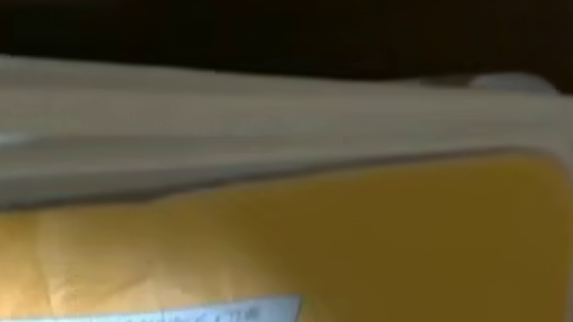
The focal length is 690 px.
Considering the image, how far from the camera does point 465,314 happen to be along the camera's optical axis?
0.228ft

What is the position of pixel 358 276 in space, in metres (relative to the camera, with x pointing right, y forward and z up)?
(0.007, 0.065, -0.011)

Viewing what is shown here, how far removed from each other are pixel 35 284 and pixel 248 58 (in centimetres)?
3.1

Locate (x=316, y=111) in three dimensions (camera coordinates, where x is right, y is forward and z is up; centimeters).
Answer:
(0.3, 6.6, 0.5)

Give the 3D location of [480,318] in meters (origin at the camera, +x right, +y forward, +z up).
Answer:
(0.019, 0.070, -0.015)

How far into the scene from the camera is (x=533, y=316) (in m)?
0.071

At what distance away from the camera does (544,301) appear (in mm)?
70

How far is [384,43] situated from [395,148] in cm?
1.4

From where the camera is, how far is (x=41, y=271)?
61 mm

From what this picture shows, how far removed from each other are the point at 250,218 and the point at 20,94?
0.025m

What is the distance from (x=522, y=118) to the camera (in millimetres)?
68

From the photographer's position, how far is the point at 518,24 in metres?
0.073

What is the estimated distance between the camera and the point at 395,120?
0.066 meters

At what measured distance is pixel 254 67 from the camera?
72 millimetres

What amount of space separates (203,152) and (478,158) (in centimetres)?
2.4

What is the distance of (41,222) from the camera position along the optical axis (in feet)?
0.194

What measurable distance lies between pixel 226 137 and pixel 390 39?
0.021m

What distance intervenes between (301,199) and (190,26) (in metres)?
0.022
